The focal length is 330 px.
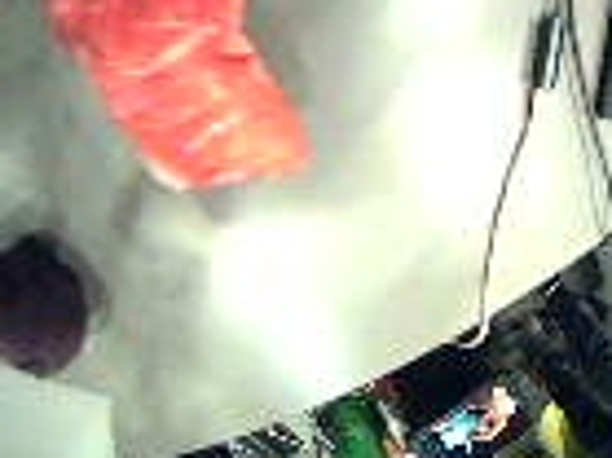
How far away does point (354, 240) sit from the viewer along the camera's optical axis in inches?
9.80

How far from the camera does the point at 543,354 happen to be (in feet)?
3.339

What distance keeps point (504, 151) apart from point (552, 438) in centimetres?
237.9

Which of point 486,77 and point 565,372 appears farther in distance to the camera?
point 565,372

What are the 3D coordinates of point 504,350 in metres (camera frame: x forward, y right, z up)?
(1.156, 0.748, -0.530)

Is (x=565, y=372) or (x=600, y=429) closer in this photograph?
(x=600, y=429)

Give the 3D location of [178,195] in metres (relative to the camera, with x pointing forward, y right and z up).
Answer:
(0.229, -0.085, 0.019)

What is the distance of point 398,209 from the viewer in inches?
9.54

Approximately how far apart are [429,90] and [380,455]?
4.099 feet

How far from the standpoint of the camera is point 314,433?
94.6 centimetres

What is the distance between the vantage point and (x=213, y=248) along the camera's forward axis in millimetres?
244

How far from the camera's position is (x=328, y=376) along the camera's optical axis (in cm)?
29.9

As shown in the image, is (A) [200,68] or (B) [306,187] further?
(B) [306,187]

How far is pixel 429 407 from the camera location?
1067 mm

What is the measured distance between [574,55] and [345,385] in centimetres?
36.8

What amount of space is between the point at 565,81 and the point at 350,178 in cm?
21.1

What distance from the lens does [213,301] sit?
0.260 meters

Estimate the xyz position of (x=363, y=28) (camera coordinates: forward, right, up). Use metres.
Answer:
(0.192, 0.028, 0.128)

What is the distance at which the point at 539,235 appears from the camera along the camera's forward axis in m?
0.266

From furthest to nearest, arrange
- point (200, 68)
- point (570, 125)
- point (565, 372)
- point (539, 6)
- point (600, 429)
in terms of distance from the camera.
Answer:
point (565, 372) → point (600, 429) → point (570, 125) → point (539, 6) → point (200, 68)

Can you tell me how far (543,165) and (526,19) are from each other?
132 mm

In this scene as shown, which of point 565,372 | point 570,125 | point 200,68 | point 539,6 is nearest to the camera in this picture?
point 200,68

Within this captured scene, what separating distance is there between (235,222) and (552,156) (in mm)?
270
